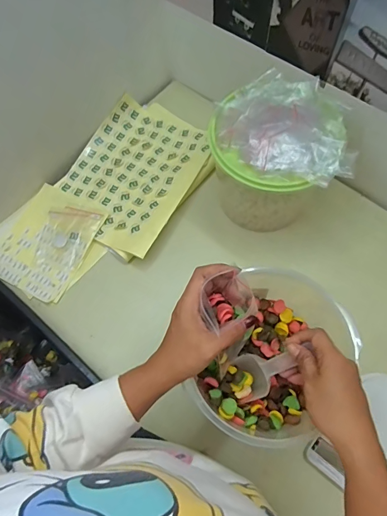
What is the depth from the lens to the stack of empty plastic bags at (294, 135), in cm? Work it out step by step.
Opposite edges: (215, 128), (345, 128)
Physical size across the line of sight ~ 19.9 cm
Size in pixels = 345 - 215 = 130 px
Focal length ~ 370 px
Depth = focal length * physical size / size in pixels = 370 * 19.9 / 130 = 56.6 cm
